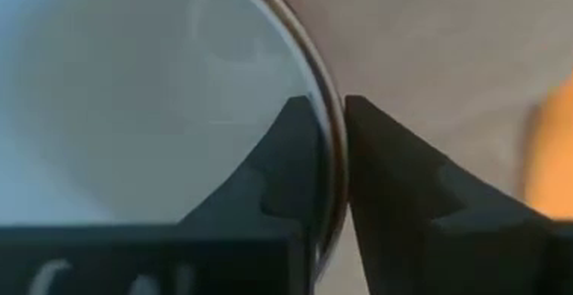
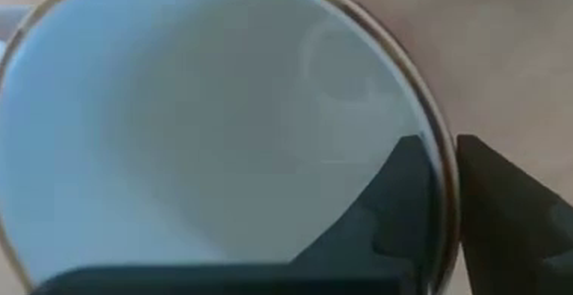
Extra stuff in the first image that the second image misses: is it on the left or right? right
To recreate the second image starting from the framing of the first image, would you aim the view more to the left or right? left
